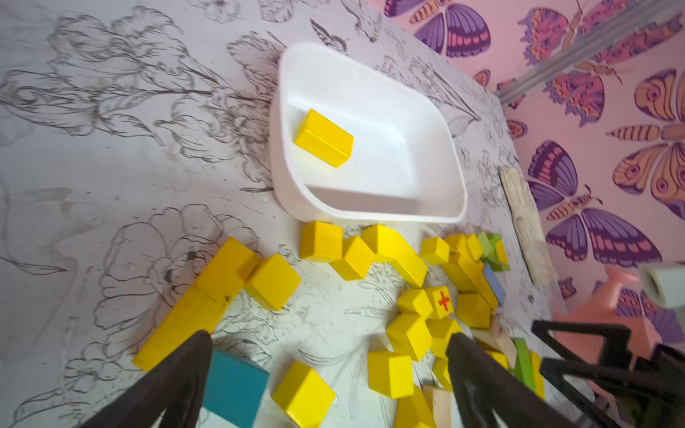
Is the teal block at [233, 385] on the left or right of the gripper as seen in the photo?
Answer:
left
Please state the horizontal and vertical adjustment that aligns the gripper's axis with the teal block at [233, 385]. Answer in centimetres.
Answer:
left 6.2; down 7.4
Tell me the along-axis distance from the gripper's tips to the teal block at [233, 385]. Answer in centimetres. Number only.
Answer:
2.7
